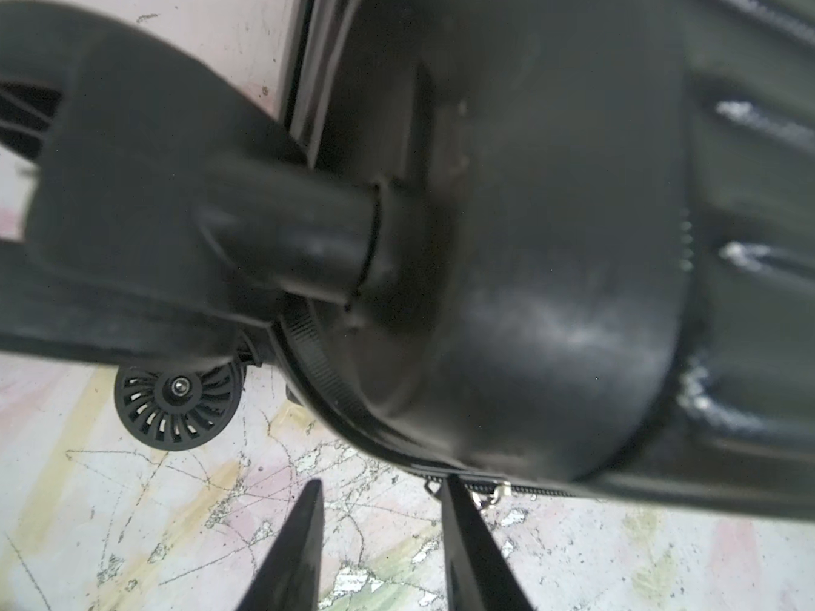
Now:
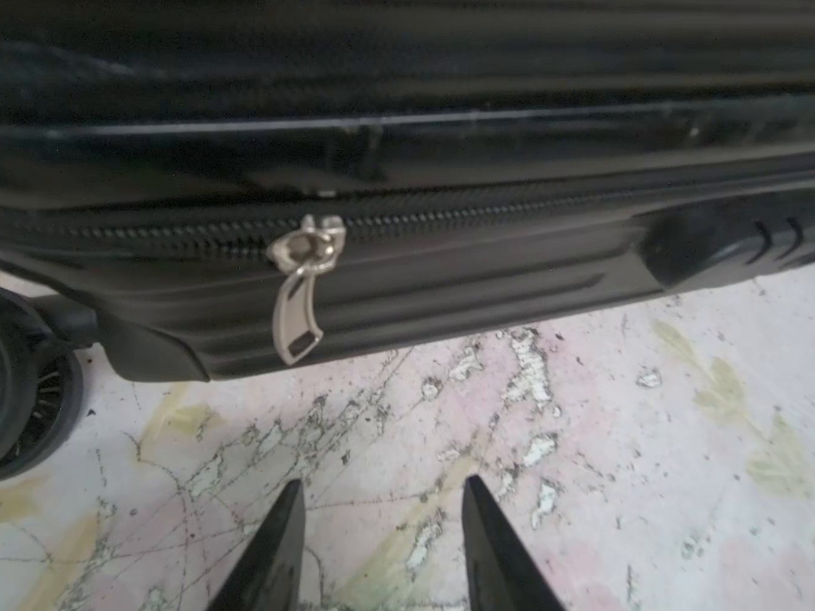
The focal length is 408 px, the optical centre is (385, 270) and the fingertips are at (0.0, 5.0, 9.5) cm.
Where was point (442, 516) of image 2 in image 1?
[440, 538]
